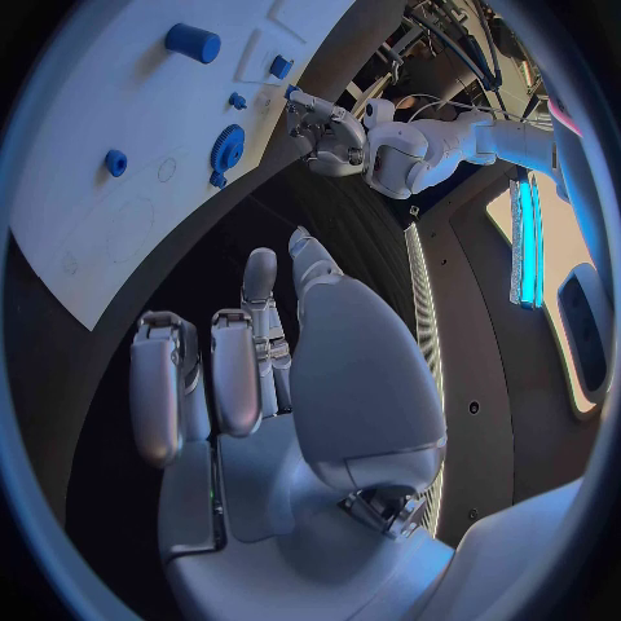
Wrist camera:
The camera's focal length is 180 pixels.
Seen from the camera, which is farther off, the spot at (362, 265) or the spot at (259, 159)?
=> the spot at (362, 265)
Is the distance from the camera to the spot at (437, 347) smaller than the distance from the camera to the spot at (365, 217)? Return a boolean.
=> true
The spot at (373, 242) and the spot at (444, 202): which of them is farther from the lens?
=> the spot at (444, 202)
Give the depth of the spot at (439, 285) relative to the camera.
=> 5.3 ft
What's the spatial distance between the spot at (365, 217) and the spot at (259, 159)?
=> 5.1 ft
